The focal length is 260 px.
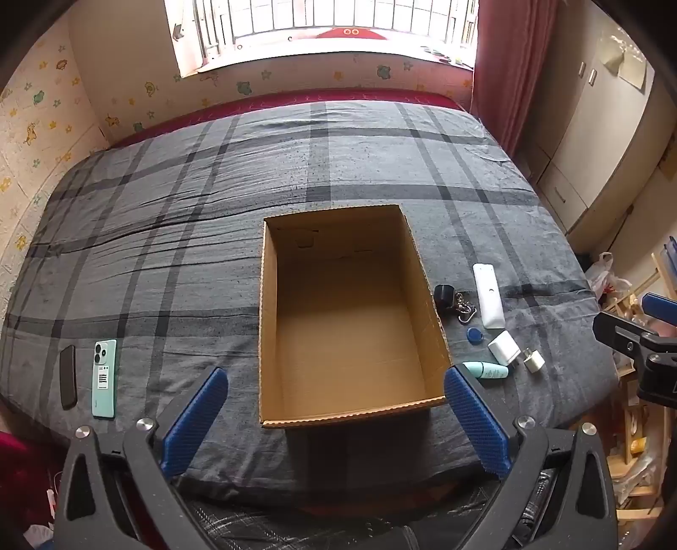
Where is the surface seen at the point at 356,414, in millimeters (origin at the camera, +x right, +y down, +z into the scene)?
(23, 126, 247)

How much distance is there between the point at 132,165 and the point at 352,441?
115.9 cm

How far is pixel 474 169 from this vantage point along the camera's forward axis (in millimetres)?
635

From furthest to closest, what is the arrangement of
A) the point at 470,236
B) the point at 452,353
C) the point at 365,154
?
the point at 365,154
the point at 470,236
the point at 452,353

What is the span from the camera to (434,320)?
12.17 inches

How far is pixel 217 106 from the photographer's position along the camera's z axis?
100.1 centimetres

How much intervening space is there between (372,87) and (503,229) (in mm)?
1063

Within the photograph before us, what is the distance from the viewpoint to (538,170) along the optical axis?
1.027 meters

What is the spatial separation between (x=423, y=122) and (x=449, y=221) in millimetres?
502

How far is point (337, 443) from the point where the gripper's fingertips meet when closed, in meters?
0.267

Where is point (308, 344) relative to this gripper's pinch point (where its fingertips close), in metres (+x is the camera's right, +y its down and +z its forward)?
(-0.040, 0.048, 0.274)

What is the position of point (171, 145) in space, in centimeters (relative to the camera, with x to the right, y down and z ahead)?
(-61.9, -55.7, 73.1)

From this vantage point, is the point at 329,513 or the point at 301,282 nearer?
the point at 329,513

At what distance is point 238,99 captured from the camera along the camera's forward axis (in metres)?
1.022

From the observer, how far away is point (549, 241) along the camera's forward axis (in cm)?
49.4

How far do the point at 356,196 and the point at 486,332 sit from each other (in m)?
0.400

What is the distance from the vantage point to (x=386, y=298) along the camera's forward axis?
44.0 cm

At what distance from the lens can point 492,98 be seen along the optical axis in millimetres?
863

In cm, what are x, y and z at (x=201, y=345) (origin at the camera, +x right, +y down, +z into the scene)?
(-22.9, 9.2, 40.4)

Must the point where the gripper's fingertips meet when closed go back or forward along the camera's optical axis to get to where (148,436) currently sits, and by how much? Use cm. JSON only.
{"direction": "back", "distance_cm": 6.6}

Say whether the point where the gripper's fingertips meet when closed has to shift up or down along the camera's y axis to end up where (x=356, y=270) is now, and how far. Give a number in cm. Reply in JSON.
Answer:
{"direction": "up", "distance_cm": 7.4}

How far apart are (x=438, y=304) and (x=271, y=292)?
269 mm

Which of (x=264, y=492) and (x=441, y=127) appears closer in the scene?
(x=264, y=492)

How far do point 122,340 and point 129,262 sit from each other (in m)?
0.212

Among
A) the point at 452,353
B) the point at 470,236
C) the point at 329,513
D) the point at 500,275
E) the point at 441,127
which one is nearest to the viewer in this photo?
the point at 329,513

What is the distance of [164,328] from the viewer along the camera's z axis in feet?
1.365

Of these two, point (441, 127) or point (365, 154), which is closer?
point (365, 154)
